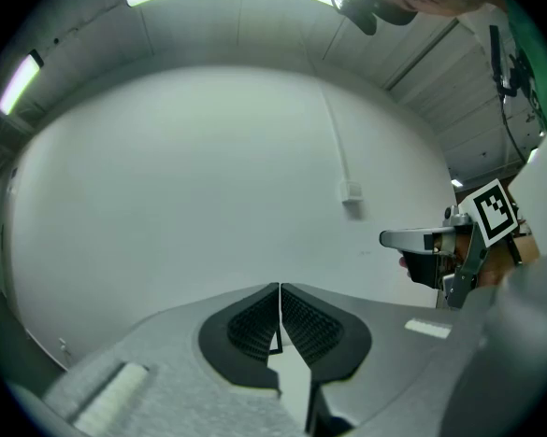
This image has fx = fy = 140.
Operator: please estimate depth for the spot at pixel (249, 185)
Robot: Approximately 50.3cm.
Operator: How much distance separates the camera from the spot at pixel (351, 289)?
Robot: I'd estimate 50.3cm.
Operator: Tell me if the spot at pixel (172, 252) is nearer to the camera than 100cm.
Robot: Yes.
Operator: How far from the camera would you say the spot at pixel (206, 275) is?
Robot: The spot at pixel (206, 275) sits about 42.6cm away.
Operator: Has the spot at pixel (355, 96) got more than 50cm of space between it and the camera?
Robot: Yes.
